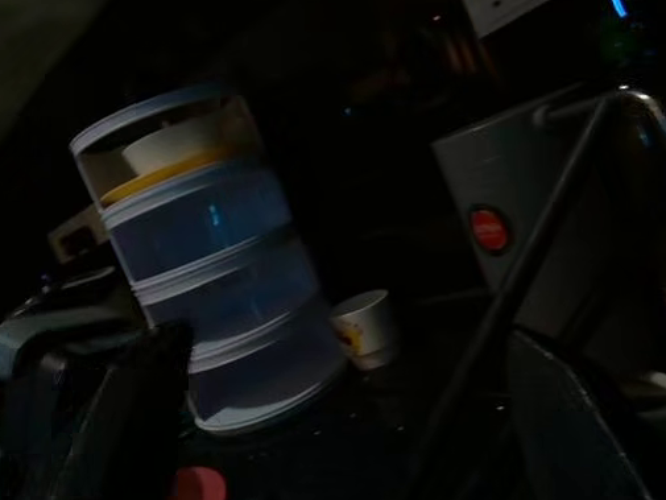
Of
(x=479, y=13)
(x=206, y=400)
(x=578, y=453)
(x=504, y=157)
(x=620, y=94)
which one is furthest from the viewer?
(x=206, y=400)

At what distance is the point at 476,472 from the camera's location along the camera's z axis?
41.1 centimetres

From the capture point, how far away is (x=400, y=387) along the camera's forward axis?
59.8cm

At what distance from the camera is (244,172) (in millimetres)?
657

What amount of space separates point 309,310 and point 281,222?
118 millimetres

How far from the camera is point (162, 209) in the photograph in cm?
64.3

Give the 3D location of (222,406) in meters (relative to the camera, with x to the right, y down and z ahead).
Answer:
(-0.144, 0.203, 0.684)

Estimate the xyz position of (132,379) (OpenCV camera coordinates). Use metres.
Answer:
(-0.030, 0.019, 0.077)

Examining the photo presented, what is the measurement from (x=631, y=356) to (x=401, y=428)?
208 mm

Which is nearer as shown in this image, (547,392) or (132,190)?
(547,392)

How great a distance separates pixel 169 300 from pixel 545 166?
0.453 meters

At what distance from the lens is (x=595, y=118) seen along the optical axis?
34.7 cm

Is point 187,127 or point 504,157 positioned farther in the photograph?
point 187,127

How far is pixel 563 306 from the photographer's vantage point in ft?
1.441

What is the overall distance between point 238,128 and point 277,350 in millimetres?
283

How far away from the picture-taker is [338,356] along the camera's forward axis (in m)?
0.692

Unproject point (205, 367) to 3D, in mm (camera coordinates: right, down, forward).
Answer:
(-155, 142, 638)

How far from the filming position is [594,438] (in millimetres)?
77

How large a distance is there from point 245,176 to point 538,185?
0.361 m

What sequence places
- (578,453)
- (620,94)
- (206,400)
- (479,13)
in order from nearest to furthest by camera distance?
(578,453) → (620,94) → (479,13) → (206,400)

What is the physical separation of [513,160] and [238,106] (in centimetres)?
39.4

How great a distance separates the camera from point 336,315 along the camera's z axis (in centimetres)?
69.8
